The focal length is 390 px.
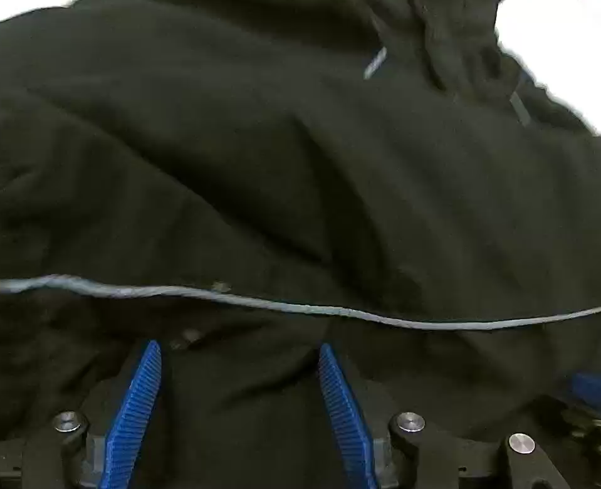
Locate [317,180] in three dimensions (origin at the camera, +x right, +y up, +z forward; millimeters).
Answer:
(6, 21, 124)

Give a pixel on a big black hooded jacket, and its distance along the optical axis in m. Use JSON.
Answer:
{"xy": [252, 163], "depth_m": 0.116}

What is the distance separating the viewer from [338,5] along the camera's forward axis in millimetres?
147

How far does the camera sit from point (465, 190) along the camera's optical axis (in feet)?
0.48

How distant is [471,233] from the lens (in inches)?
5.71

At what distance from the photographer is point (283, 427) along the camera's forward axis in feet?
0.35

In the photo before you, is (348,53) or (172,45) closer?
(172,45)

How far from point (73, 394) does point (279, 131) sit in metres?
0.10

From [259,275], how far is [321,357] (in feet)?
0.10

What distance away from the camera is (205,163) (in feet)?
0.36

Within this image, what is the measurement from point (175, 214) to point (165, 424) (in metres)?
0.06

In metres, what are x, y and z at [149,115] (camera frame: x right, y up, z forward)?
(-0.045, 0.040, 0.106)

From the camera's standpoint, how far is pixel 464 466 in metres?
0.07

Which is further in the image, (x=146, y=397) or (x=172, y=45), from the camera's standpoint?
(x=172, y=45)

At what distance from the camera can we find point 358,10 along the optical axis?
0.15 metres

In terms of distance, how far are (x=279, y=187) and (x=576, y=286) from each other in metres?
0.17

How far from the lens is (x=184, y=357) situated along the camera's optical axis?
0.346 ft
